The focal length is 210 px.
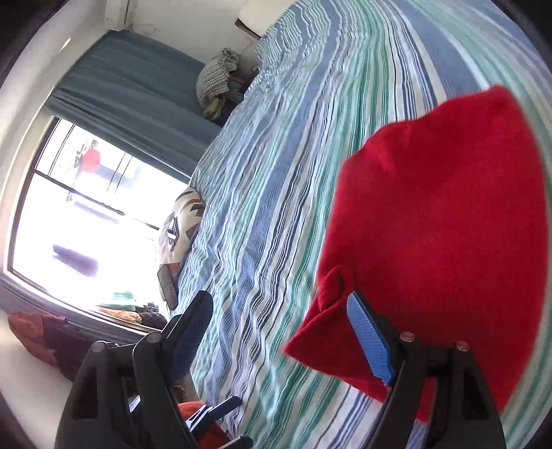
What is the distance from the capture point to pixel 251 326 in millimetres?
278

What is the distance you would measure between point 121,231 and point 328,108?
2811mm

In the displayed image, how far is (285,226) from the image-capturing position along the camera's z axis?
29.9 centimetres

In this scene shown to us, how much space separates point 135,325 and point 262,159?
2.14 meters

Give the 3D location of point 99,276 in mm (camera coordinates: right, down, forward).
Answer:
(-2320, 506, 2018)

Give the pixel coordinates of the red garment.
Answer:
[442, 225]

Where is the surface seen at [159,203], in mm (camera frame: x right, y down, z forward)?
(-1179, -340, 1878)

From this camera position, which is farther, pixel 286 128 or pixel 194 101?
pixel 194 101

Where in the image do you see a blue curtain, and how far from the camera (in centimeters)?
(131,90), 122.1 centimeters

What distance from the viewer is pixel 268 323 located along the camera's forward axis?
25.3 centimetres

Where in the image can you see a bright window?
[86, 214]

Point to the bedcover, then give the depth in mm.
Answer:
(276, 173), 377 mm

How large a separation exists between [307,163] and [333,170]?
0.07m

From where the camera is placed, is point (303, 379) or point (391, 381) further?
point (303, 379)

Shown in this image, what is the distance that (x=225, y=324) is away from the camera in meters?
0.33

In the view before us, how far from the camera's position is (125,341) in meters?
1.48

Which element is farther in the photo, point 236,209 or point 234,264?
point 236,209

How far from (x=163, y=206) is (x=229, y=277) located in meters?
1.90

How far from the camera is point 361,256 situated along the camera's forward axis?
149mm

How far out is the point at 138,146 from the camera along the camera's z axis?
4.668 ft

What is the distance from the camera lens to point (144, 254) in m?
2.42
